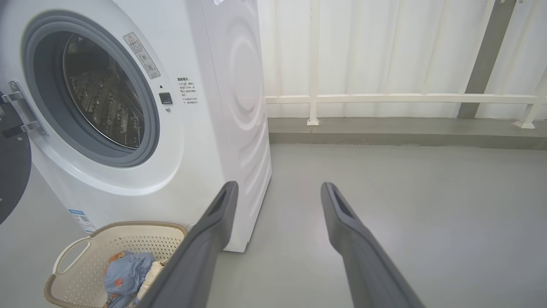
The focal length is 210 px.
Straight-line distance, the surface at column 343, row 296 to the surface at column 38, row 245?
approx. 1.04 m
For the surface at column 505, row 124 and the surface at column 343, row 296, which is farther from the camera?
the surface at column 505, row 124
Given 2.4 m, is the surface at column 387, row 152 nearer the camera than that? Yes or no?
yes
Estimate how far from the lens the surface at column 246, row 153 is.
approx. 0.59 m
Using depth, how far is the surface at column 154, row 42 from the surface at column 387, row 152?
approx. 1.08 m
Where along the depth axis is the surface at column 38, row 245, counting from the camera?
approx. 0.72 m
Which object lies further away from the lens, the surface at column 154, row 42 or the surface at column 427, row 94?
the surface at column 427, row 94
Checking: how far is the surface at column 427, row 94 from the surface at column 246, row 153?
approx. 1.10 m
